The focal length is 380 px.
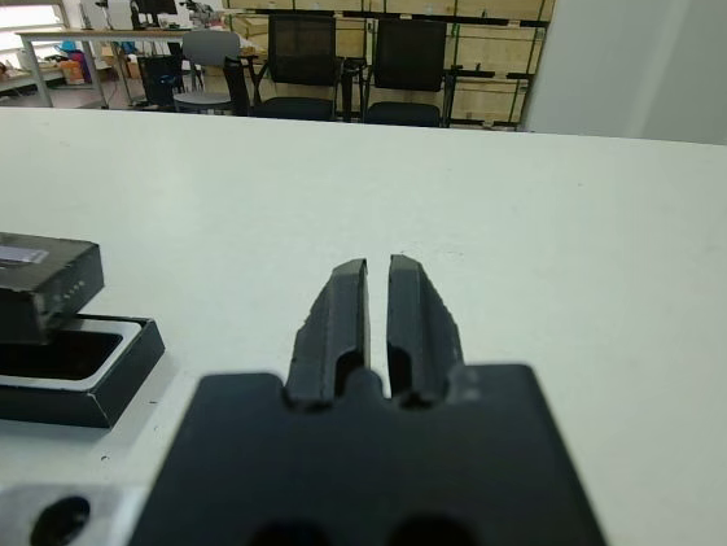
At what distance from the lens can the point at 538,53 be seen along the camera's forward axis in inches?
88.22

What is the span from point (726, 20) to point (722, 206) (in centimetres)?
206.0

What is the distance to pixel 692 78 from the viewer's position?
5.724 feet

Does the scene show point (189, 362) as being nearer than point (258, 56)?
Yes

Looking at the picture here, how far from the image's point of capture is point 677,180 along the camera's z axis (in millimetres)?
440

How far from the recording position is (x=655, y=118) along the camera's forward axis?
184.7 centimetres

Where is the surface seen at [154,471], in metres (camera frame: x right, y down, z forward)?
(-0.081, 0.077, 0.149)

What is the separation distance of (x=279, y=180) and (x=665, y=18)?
2209 millimetres

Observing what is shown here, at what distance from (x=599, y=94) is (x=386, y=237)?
7.326ft

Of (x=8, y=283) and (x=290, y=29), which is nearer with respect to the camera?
(x=8, y=283)

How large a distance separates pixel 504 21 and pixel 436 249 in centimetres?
249.8

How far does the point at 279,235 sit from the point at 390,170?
18.7cm

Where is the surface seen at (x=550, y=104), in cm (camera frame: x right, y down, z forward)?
(106.2, -95.8, 218.3)

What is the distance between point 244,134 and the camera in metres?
0.555

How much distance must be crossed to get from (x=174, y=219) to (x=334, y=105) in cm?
211.2

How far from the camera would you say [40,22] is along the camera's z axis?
11.818 ft

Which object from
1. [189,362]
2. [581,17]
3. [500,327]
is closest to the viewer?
[189,362]

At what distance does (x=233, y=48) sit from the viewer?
2.171 meters

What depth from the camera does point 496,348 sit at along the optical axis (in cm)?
21.0

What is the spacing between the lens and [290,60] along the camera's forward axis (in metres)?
2.259

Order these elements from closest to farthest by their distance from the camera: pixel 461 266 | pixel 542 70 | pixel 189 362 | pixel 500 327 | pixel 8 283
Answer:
pixel 8 283 → pixel 189 362 → pixel 500 327 → pixel 461 266 → pixel 542 70

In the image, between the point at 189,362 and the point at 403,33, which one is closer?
the point at 189,362

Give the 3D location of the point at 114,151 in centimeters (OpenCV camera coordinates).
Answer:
(-30.0, -14.7, 47.5)
